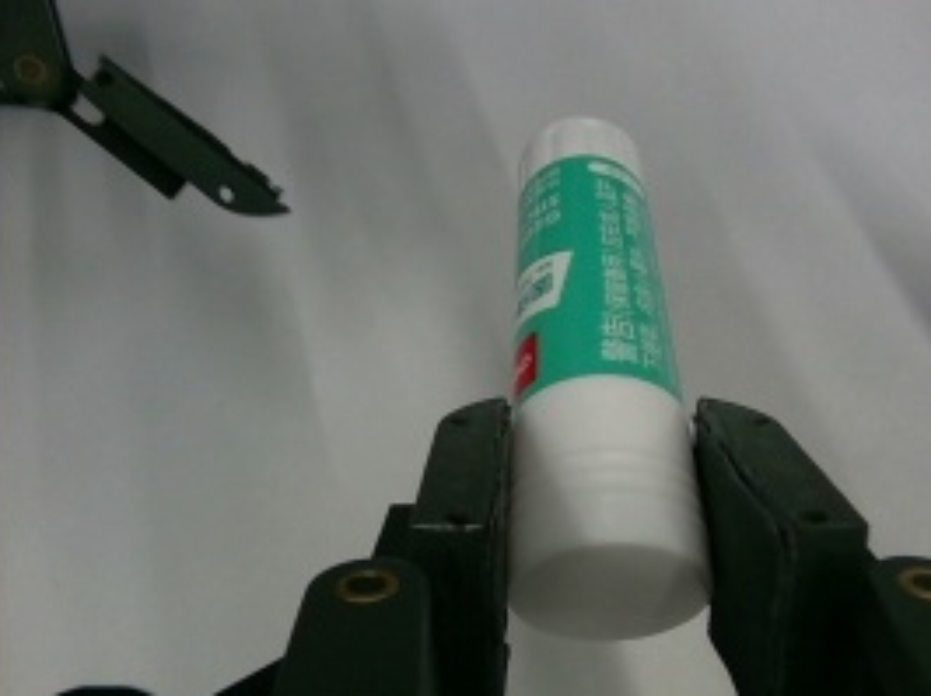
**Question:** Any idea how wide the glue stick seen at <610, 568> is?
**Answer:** 1.9 cm

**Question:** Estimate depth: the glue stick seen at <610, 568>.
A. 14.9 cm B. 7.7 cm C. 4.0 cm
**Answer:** B.

